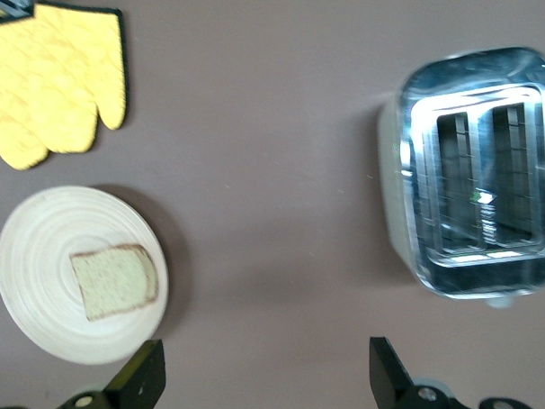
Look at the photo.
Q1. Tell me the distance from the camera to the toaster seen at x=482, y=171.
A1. 34.4 cm.

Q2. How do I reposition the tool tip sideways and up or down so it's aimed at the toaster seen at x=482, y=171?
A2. Right by 20.4 cm, up by 8.4 cm.

